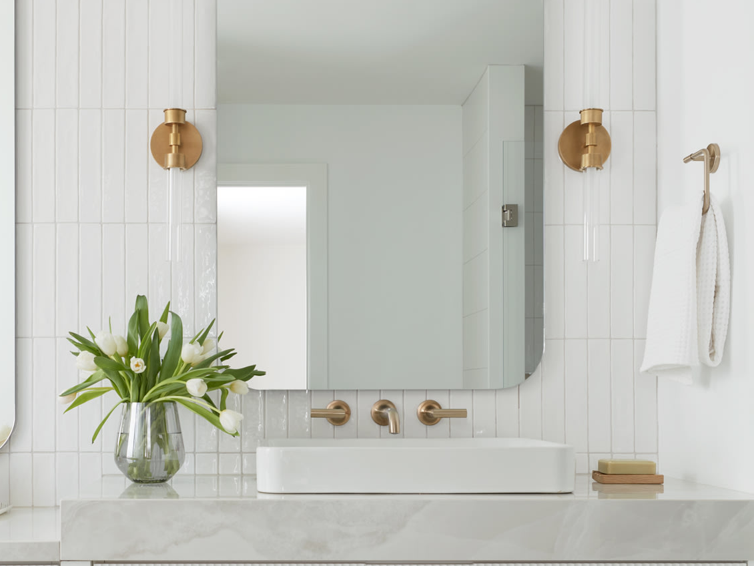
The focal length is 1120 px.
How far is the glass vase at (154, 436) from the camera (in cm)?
223.8
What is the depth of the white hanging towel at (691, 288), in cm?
214.8
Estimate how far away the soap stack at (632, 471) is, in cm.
213.3
